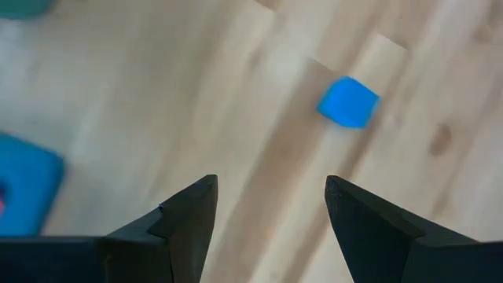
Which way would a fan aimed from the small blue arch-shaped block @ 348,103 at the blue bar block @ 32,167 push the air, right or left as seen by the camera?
left

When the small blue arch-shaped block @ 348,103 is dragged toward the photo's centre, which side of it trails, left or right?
right

